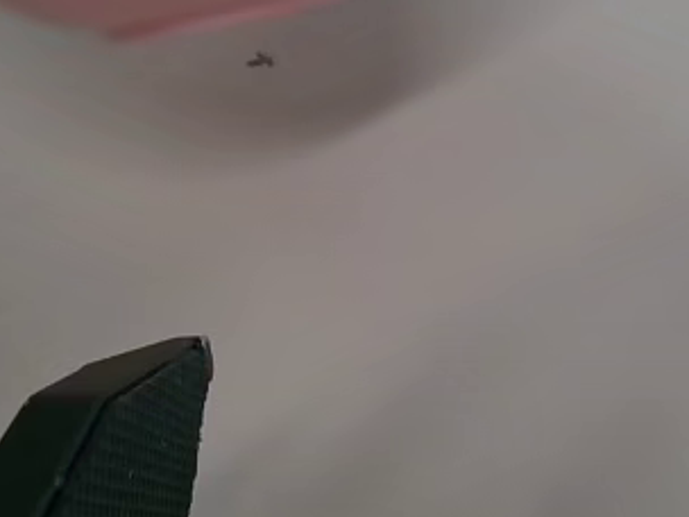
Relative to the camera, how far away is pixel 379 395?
0.743 feet

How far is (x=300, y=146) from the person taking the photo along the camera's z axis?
11.14 inches

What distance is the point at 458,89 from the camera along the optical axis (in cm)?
30.8

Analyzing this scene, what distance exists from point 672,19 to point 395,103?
5.17 inches

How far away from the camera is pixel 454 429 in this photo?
0.22 metres

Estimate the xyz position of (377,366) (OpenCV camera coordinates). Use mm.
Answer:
(9, 28, 233)

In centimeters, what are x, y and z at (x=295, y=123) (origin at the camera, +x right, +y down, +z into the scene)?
(-1.5, -4.3, 28.8)

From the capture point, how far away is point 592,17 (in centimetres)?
34.3

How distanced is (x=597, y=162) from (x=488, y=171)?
3.9 centimetres

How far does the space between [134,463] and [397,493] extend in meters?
0.14

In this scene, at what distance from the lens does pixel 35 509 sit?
0.07m

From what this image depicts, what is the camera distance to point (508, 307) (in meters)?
0.25

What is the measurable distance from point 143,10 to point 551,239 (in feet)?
0.44

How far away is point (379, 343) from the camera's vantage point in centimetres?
23.8

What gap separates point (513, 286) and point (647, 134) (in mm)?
90

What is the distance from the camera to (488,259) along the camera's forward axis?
26.1 cm

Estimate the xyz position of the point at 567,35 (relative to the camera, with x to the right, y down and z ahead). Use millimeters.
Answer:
(85, -85, 334)
